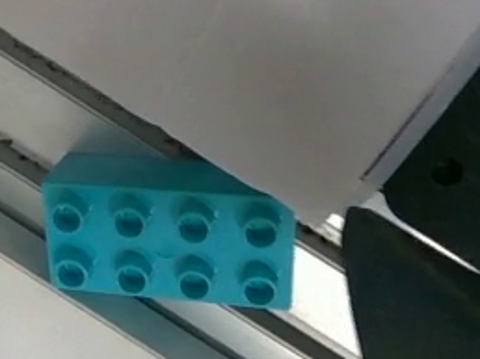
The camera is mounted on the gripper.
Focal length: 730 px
Q: Determine whether the rounded teal plastic brick is narrower than 2.4 cm. (Y/N)
A: N
Q: Estimate the distance between the camera and the rounded teal plastic brick.
A: 18.1 cm
Q: Length of the rounded teal plastic brick?
A: 6.2 cm
